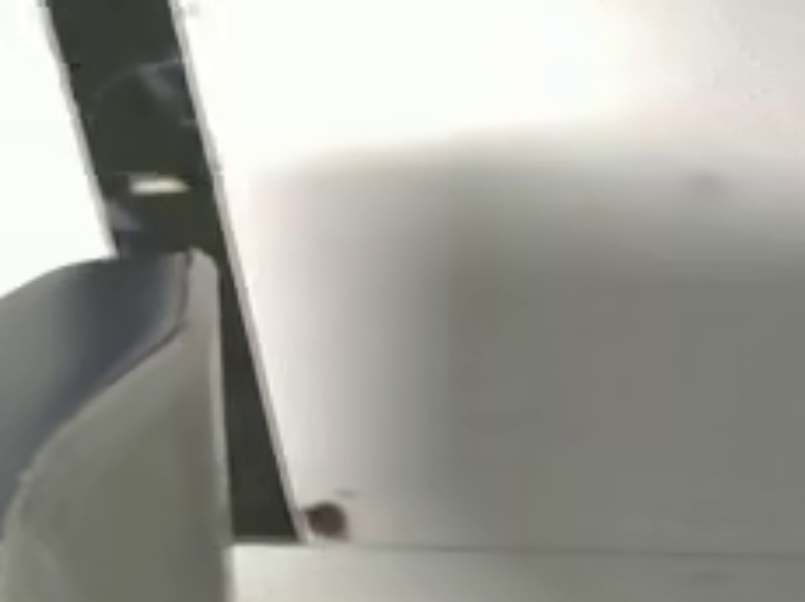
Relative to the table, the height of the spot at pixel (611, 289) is 0.0 cm.
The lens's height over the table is 17.9 cm.
